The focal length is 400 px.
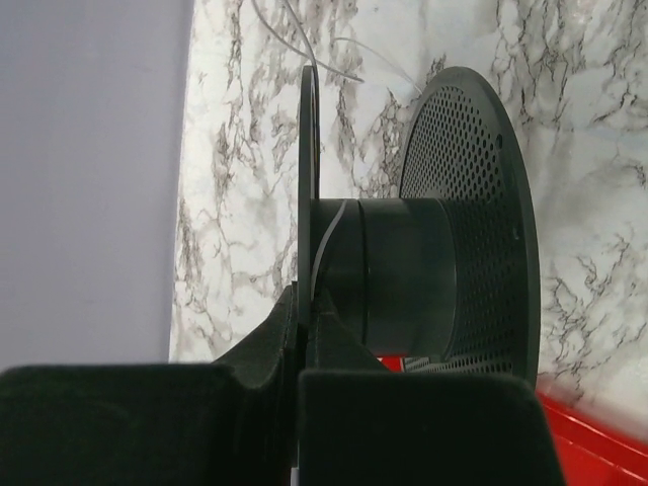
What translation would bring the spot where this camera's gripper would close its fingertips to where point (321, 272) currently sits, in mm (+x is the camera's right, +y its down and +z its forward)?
(4, -9, 3)

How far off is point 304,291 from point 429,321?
0.227 ft

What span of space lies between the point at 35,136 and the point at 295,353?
457 mm

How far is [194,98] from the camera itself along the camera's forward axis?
51.8cm

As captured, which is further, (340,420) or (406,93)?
(406,93)

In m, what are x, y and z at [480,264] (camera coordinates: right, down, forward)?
(0.054, 0.006, 0.138)

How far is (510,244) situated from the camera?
119mm

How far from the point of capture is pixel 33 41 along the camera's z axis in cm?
37.8

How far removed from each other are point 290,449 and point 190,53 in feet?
1.796

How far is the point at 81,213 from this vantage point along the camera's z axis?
18.87 inches

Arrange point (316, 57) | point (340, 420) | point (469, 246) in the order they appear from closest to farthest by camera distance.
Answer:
point (340, 420), point (469, 246), point (316, 57)

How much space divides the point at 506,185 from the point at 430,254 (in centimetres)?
4.7

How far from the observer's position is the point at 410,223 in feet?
0.550

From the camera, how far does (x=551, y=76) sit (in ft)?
1.013

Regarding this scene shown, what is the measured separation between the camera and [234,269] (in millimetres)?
546

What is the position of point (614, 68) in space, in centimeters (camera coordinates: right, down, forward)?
(21.1, -13.2, 28.8)

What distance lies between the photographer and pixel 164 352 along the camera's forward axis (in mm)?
681

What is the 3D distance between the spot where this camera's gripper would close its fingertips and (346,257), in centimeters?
2.2

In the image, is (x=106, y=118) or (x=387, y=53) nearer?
(x=387, y=53)

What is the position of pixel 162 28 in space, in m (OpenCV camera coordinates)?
(-0.200, -0.266, 0.478)

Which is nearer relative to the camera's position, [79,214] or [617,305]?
[617,305]

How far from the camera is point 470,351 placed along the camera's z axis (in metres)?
0.145

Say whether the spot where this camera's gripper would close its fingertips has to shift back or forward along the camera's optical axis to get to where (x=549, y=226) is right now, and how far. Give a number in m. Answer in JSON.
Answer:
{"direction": "forward", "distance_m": 0.183}

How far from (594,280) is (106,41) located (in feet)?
1.767

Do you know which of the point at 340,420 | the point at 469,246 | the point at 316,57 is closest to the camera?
the point at 340,420

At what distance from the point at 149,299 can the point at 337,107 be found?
42.1cm

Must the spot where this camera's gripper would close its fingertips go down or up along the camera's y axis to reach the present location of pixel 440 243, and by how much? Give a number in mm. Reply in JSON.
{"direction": "up", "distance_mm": 21}
